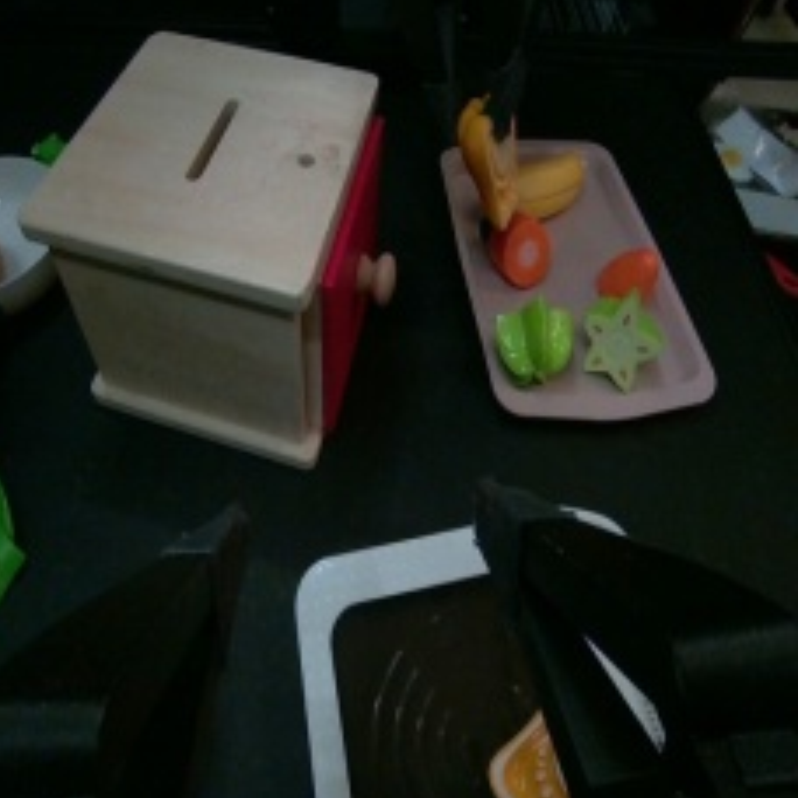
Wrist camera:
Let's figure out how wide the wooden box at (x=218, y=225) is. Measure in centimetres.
Around 15.4 cm, I'd say.
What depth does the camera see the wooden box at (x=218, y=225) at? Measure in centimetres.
I'd say 26.9 cm.
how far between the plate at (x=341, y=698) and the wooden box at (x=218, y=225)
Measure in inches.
Close to 7.4 in.
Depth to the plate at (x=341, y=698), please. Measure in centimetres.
27.9 cm.
